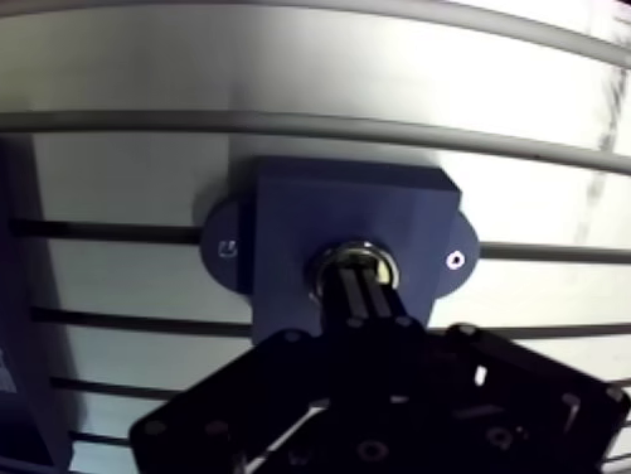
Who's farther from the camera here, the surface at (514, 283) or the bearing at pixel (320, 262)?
Given the surface at (514, 283) and the bearing at pixel (320, 262), the farther one from the lens is the surface at (514, 283).

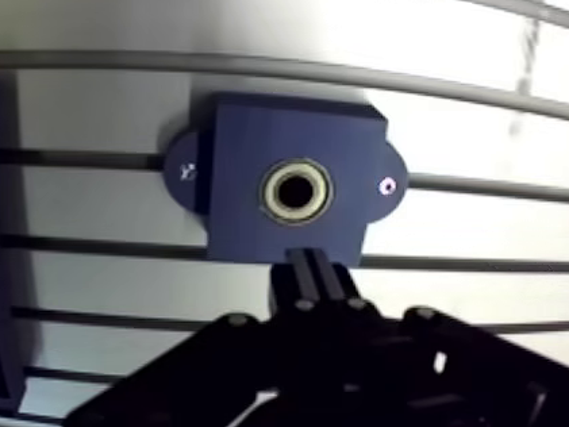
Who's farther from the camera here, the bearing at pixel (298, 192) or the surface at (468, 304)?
Given the bearing at pixel (298, 192) and the surface at (468, 304), the farther one from the lens is the surface at (468, 304).

